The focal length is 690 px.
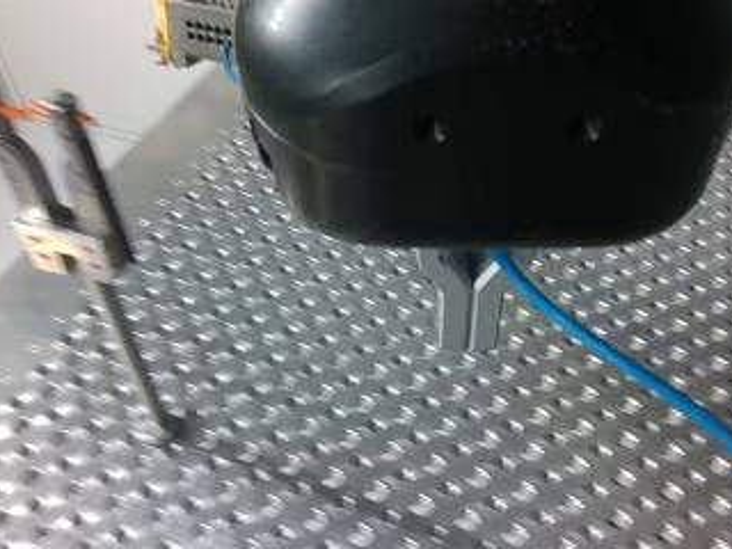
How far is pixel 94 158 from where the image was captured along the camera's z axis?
21.2 cm

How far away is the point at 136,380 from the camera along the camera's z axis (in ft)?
0.96

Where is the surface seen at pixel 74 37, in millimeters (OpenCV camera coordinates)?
(-612, -499, 1530)

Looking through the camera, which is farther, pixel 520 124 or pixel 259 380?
pixel 259 380

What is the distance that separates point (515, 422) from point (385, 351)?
7.4 centimetres

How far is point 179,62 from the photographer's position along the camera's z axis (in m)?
0.27

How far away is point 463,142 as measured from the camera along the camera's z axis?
8.0 centimetres

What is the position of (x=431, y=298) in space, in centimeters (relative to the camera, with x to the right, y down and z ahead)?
(3.5, 1.3, 37.5)

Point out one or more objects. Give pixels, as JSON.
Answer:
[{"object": "blue cable", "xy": [657, 390]}]

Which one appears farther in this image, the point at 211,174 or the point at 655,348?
the point at 211,174

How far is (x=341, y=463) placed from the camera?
0.31 metres

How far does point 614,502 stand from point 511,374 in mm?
78

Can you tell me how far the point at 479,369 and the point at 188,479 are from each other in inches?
5.63

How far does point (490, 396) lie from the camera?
0.33 metres

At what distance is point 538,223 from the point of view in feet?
0.29

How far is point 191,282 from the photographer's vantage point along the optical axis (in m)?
0.39

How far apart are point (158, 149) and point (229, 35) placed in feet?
0.77
